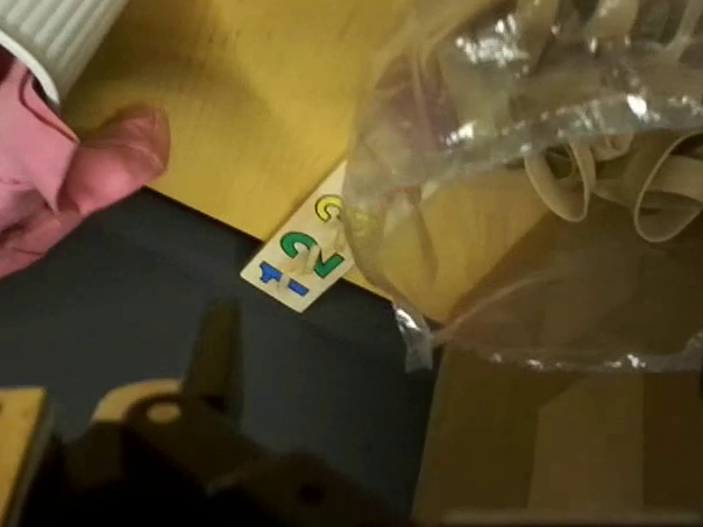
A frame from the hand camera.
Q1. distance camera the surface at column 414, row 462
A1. Somewhere near 0.594 m.

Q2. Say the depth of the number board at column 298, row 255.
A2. Close to 0.571 m.

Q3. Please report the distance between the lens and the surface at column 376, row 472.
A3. I'd estimate 0.578 m.

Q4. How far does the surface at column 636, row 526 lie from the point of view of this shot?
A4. Around 0.095 m.

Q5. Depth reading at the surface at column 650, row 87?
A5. About 0.184 m from the camera.

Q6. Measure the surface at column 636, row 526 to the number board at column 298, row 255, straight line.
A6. About 0.482 m, straight-line.

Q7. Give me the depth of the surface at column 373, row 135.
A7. I'd estimate 0.210 m.

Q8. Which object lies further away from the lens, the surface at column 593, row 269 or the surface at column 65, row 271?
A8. the surface at column 65, row 271

